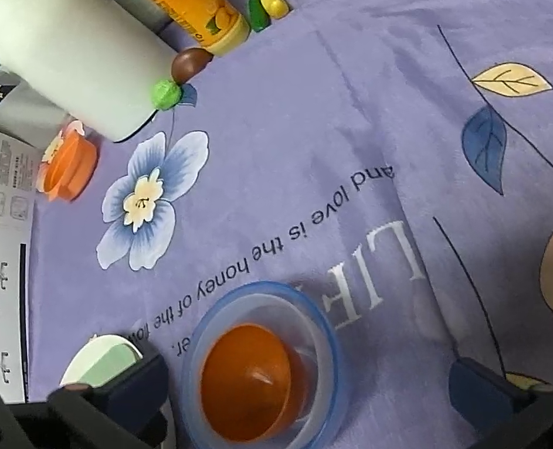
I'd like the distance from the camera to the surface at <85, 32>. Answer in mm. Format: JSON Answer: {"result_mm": 410}
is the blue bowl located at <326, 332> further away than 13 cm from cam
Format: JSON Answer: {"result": true}
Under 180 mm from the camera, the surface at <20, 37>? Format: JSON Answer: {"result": false}
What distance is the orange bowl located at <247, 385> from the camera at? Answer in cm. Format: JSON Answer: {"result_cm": 23.0}
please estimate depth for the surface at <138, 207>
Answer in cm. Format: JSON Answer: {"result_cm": 42.9}
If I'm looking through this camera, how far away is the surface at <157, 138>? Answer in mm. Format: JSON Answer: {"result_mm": 466}
